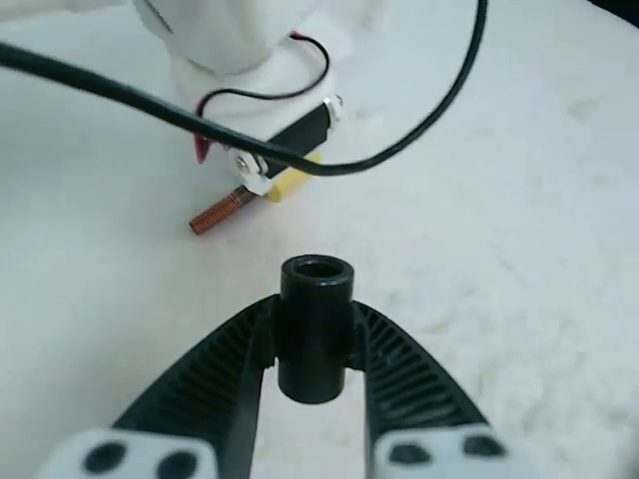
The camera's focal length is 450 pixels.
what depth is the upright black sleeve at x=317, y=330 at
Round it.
12 centimetres
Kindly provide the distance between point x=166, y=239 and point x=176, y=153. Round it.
6 centimetres
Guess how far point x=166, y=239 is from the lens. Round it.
24 centimetres
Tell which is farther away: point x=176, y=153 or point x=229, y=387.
Point x=176, y=153
